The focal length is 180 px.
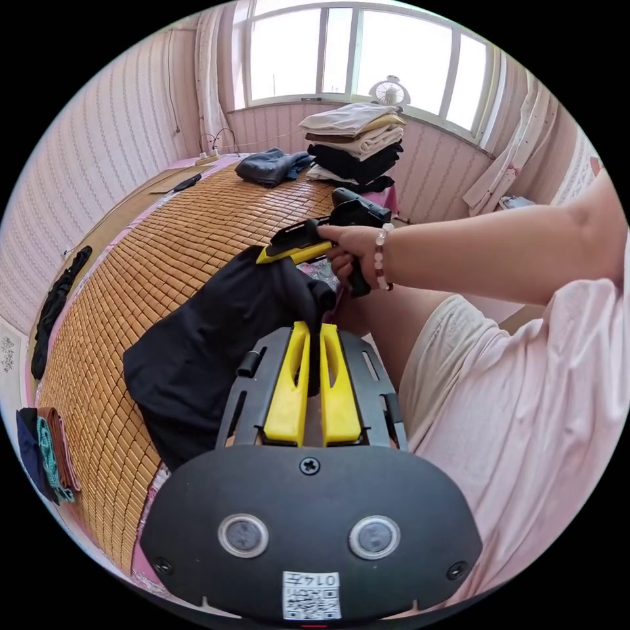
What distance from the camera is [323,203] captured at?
0.53 metres

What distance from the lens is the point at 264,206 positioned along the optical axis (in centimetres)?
51.8

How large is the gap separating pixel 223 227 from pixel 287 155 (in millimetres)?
513

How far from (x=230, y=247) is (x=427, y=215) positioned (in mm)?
1533

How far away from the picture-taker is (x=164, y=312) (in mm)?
335

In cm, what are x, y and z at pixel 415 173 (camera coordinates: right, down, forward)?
(72.7, -107.5, 97.2)

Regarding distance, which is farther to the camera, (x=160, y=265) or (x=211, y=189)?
(x=211, y=189)

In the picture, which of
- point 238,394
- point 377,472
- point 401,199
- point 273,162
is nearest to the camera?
point 377,472

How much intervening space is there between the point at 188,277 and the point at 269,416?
457 millimetres

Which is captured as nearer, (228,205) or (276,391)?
(276,391)

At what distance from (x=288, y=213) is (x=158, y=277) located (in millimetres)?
418

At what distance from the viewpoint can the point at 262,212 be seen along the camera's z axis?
0.50 m

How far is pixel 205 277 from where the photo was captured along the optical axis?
0.38m

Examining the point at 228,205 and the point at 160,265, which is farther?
the point at 228,205

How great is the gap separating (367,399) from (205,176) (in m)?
1.24

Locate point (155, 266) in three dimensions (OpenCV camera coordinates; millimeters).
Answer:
(-471, -157, 402)

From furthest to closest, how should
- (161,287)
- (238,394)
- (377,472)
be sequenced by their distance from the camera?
(161,287) → (238,394) → (377,472)

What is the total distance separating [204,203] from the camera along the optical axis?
555mm

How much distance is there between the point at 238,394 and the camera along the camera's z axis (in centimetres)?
7.1

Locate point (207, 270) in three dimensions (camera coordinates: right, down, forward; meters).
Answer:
(-0.264, -0.120, 0.388)

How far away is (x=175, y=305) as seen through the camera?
34.5 cm

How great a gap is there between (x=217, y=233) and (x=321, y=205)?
0.33 meters

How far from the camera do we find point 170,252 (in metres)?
0.43
